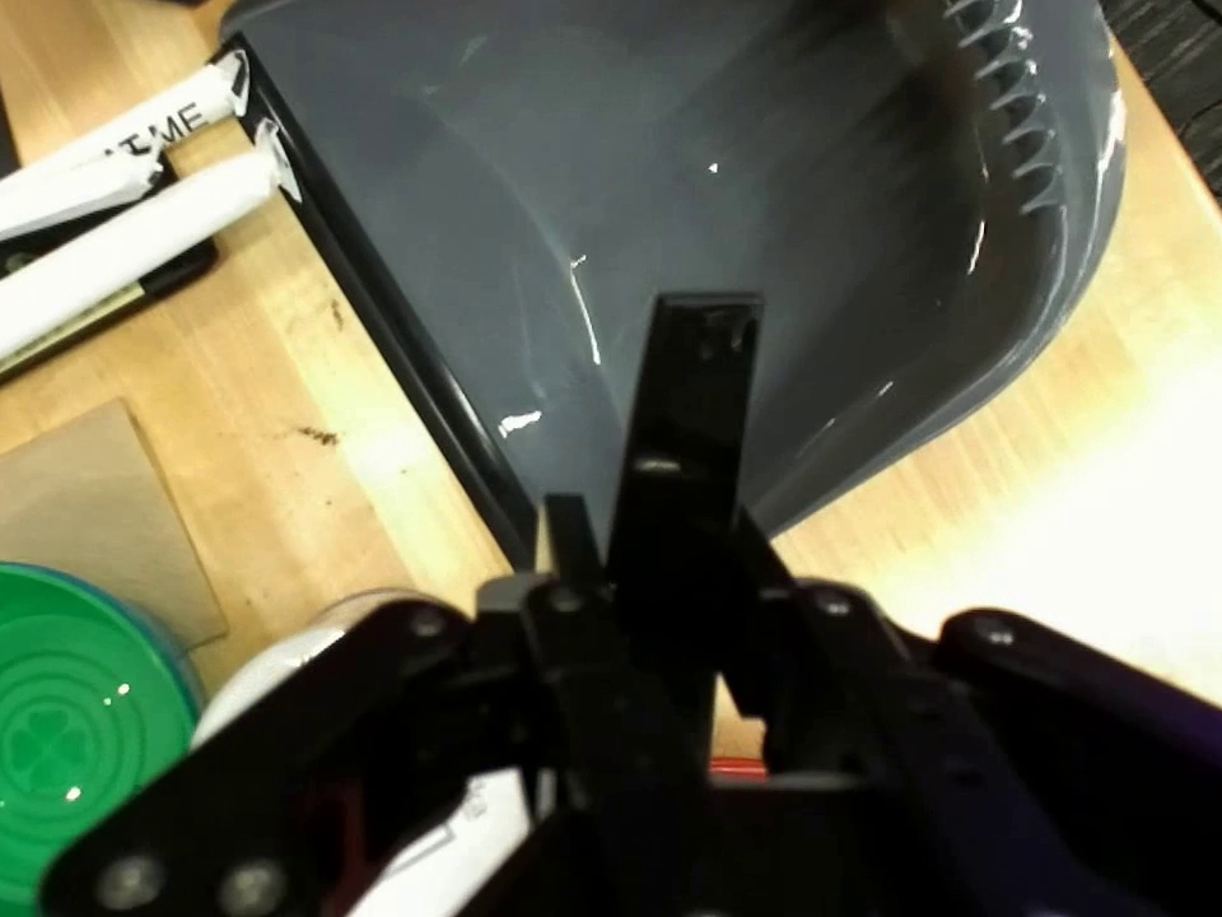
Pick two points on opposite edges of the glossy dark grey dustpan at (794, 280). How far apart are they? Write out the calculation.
Real size ≈ 20.8 cm
Endpoints: (340, 280), (1086, 280)
Size in the image = 1086 - 340 = 746 px
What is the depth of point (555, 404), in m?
0.295
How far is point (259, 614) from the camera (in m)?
0.303
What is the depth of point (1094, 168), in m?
0.227
